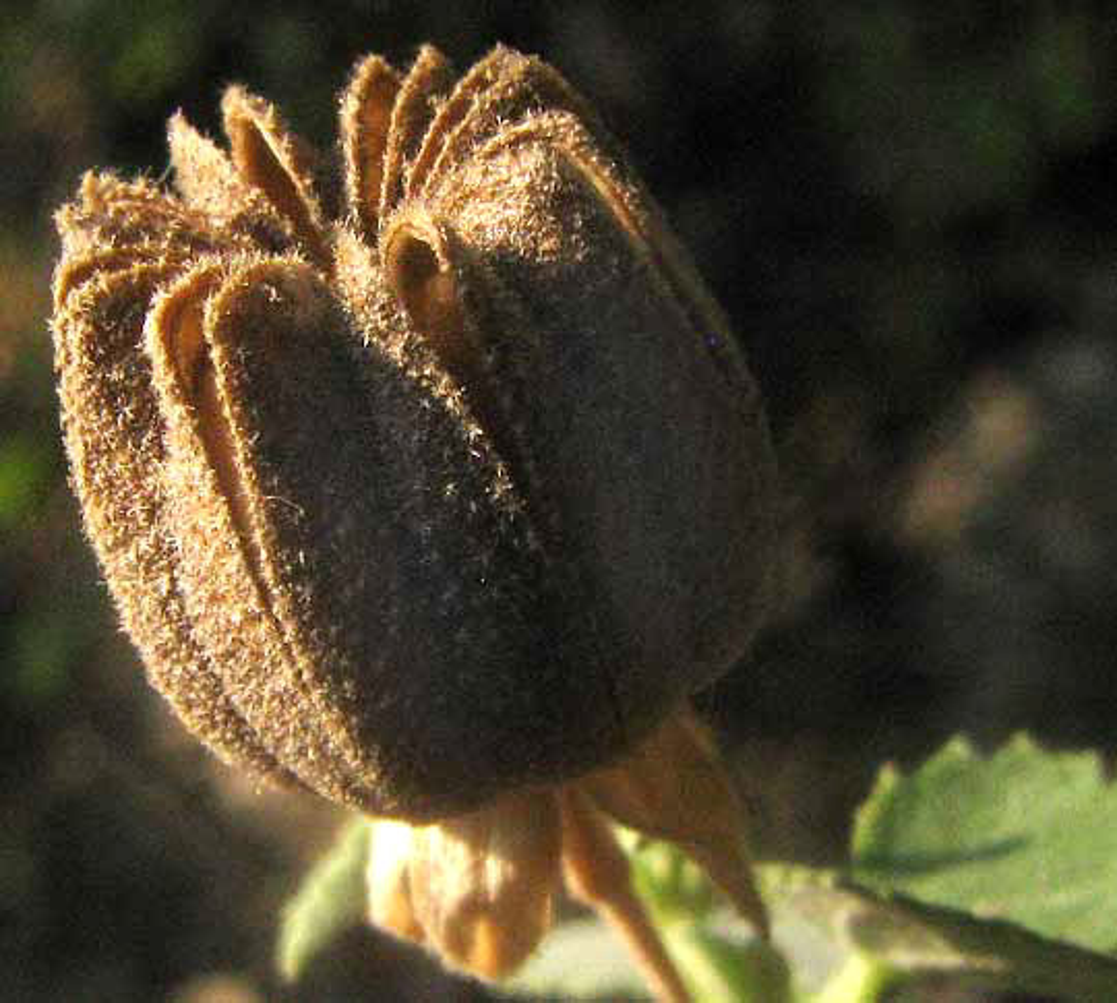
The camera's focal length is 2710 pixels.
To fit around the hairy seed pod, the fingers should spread 0.015 meters.
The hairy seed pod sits 0.053 meters from the camera.
